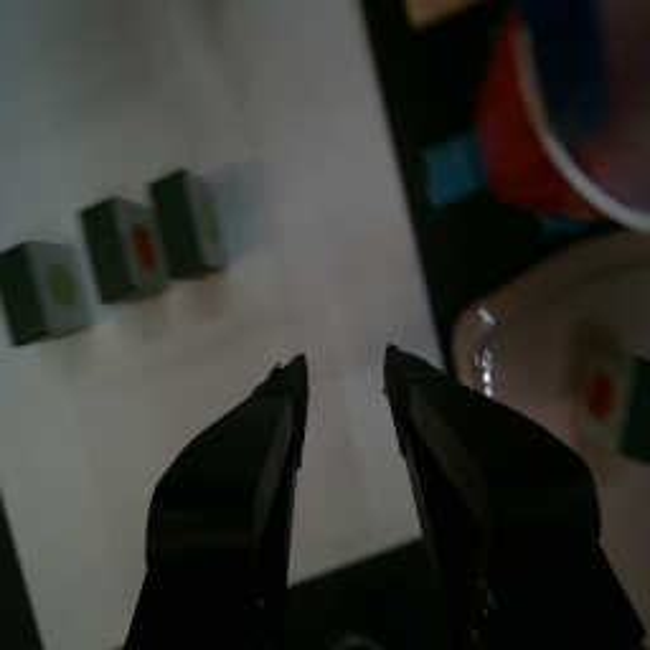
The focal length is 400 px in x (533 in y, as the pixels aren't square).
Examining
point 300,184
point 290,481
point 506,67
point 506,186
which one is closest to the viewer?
point 290,481

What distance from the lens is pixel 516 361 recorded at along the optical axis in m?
0.227

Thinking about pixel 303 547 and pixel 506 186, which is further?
pixel 303 547

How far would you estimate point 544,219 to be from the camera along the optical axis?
0.223 metres

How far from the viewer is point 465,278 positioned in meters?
0.227

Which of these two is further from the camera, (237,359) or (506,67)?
(237,359)

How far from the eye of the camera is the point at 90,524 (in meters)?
0.241

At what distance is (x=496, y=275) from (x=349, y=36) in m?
0.131

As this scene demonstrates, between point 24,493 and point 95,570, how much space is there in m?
0.056

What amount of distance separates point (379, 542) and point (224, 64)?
22.6 cm

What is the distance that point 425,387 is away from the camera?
10.8cm

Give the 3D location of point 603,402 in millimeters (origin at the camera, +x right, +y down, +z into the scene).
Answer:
(140, 29, 200)

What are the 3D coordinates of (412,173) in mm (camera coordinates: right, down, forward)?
(48, -65, 225)

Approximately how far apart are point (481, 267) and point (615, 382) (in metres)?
0.078

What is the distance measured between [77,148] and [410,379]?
0.226 meters

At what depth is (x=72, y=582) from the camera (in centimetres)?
24.3

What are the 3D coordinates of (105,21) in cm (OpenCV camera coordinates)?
(-12.9, -13.2, 22.8)

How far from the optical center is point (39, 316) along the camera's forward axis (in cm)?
20.0

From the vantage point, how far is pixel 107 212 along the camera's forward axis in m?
0.198

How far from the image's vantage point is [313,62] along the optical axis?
22.4cm

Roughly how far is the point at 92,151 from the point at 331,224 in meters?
0.144

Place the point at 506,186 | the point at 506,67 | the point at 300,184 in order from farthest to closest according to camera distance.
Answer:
the point at 300,184, the point at 506,186, the point at 506,67

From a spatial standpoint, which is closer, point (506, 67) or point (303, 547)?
point (506, 67)
